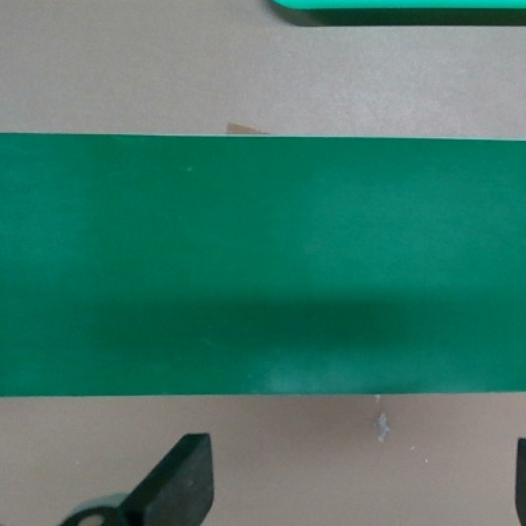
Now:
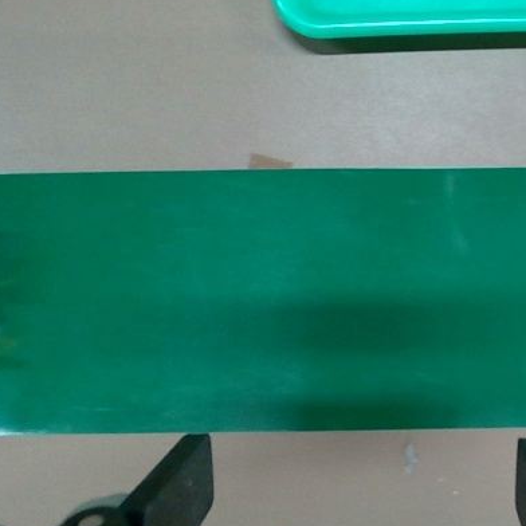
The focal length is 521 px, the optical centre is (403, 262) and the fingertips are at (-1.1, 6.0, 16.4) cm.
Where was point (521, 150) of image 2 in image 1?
[494, 127]
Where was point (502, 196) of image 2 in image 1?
[475, 167]
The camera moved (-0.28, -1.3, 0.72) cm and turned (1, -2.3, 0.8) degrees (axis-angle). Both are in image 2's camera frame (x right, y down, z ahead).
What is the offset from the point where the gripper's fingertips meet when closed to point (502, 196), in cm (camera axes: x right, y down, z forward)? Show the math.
In image 1: (475, 167)
Lens distortion: small
Corrected for the turn = (475, 167) rotated by (-1, 2.3, -0.8) degrees = (495, 175)
Shift in y = 175 - 196 = -21 px
Pixels from centre = 175 - 262 = -87 px
Depth = (focal length * move down - pixels from centre * move ahead) / shift = (521 * (-1.3) - (-87) * 0.72) / (-21) = (-677.3 - (-62.64)) / (-21) = -614.66 / (-21) = 29.3 cm
Right of the camera = (x - centre x) * depth / focal length = (502 - 403) * 29.3 / 521 = 5.6 cm
Down from the camera = (y - centre y) * depth / focal length = (196 - 262) * 29.3 / 521 = -3.7 cm
From the fingertips = (right, down, depth) - fingertips = (5.6, -3.7, 29.3) - (-1.1, 6.0, 16.4) = (6.7, -9.7, 12.9) cm
Would the fingertips close on that exact spot? no
